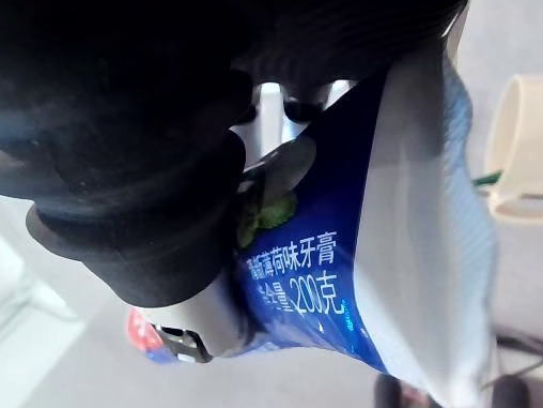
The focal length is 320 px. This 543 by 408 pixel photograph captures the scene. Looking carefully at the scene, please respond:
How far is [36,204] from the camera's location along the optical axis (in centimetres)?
6.4

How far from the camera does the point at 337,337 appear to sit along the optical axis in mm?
81

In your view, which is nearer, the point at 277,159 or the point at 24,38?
the point at 24,38

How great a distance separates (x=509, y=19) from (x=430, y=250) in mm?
527

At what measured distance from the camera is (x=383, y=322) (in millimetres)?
72

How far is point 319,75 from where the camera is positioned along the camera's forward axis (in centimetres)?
8.6

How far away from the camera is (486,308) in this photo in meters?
0.07

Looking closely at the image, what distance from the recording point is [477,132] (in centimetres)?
54.3

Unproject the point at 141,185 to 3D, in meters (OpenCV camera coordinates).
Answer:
(-0.025, -0.004, 0.063)

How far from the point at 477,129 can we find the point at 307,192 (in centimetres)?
57.4

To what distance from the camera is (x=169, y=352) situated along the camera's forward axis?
4.89 inches

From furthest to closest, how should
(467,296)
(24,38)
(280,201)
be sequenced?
(280,201) > (467,296) > (24,38)

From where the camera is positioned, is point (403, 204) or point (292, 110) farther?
point (292, 110)

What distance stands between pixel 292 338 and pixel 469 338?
4.9 cm

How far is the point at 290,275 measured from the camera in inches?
3.48

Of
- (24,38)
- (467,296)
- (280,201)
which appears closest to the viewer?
(24,38)

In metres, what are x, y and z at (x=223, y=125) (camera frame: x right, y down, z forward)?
(-0.010, -0.016, 0.068)

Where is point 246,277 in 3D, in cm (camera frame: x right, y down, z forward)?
(-0.8, 2.3, 9.8)

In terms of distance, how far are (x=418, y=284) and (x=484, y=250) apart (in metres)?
0.01

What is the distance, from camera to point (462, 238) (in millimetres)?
68

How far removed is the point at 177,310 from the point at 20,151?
0.06m
